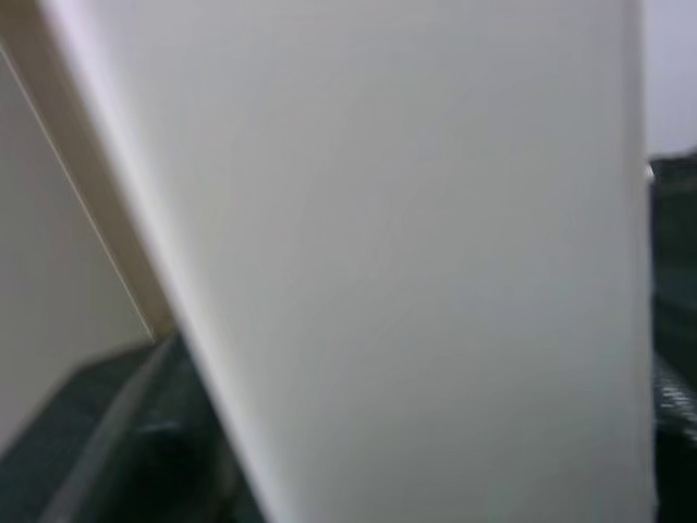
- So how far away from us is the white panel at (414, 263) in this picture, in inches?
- 2.2 in.
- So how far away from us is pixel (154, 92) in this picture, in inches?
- 1.7 in.
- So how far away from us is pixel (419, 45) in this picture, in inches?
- 1.8 in.
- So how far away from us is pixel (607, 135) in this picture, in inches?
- 1.9 in.
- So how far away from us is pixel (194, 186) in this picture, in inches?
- 2.0 in.
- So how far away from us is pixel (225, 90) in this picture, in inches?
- 1.9 in.
